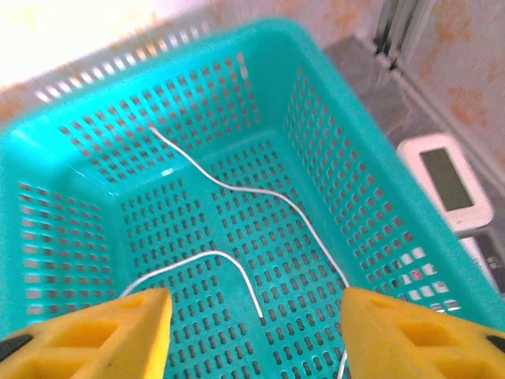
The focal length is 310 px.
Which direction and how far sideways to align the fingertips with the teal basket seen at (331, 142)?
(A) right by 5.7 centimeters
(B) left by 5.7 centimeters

A

